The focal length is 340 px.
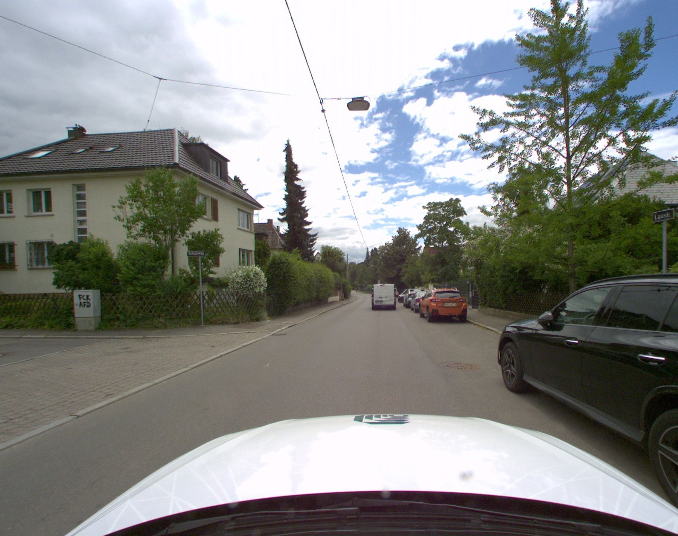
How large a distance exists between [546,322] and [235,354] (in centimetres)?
738

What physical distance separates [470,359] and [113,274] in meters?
13.6

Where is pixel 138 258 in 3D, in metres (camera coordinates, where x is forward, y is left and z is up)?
(13.61, 7.38, 0.32)

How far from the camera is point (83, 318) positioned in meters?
13.5

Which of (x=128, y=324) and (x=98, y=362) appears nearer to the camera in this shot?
(x=98, y=362)

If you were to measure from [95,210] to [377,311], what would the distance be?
16773mm

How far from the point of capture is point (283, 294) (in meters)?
20.4

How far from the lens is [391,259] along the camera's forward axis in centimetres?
7285

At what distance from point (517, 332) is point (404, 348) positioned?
4210mm

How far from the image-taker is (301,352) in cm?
853

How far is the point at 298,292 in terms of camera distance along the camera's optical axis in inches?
849

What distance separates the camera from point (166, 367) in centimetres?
757

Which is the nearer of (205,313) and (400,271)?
(205,313)

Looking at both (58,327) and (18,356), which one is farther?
(58,327)

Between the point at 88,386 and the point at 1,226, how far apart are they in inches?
761

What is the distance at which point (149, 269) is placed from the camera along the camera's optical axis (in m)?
14.0

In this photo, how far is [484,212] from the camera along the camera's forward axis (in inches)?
490

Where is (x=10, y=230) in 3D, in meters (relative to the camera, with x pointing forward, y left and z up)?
(19.68, 16.81, 1.85)

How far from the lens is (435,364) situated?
20.9ft

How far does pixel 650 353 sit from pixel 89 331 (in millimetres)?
15654

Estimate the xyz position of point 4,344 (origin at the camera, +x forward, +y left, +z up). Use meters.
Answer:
(11.27, 9.95, -2.33)

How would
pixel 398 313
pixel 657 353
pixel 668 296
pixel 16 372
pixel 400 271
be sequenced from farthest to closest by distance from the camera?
pixel 400 271 → pixel 398 313 → pixel 16 372 → pixel 668 296 → pixel 657 353

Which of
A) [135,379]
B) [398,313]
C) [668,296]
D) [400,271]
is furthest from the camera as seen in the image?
[400,271]
